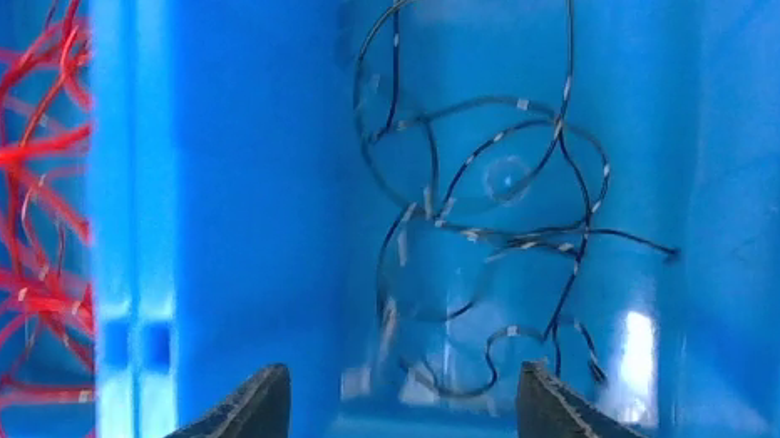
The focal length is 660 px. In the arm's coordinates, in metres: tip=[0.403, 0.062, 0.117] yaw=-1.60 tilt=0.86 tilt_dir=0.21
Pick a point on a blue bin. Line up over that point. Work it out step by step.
Blue bin: pixel (727, 12)
Where the gripper would land: (470, 335)
Offset right in the picture ≈ 0.079 m
Offset up in the picture ≈ 0.096 m
Picture right, in the arm's axes = (cos(yaw), sin(yaw)) = (cos(-1.60), sin(-1.60)) = (-0.029, -1.000)
Picture up, in the arm's axes = (-sin(yaw), cos(yaw)) = (1.000, -0.029)
Move = offset right × picture right + offset up × picture up = 0.079 × (-0.029, -1.000) + 0.096 × (1.000, -0.029) = (0.094, -0.082) m
Goal = tip + move = (0.403, 0.062) + (0.094, -0.082) = (0.497, -0.020) m
Length of the move = √(0.094² + (-0.082)²) = 0.125 m
Lined up before moving (within 0.02 m)? 0.125 ≥ 0.02, so no
